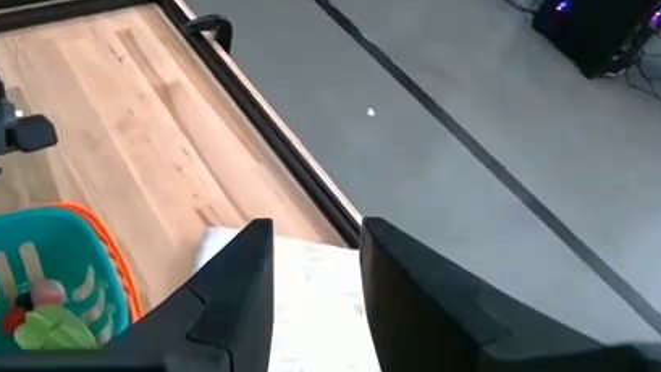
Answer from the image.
Of pixel (640, 86) and pixel (113, 283), which lies nearer to the camera? Format: JSON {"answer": "pixel (113, 283)"}
How far back from the lens is pixel (202, 139)? Give it in cm. Format: JSON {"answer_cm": 70}
how far away is pixel (530, 13) from the camera in this shot
Give it in cm. Format: JSON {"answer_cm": 328}
How far away from the viewer does pixel (647, 105) sit? Give it in cm. Format: JSON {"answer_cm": 292}
camera to pixel (180, 222) distance pls
Give it in cm. Format: JSON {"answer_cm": 61}
Depth to pixel (640, 267), please. Give it in cm. Format: JSON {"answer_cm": 217}
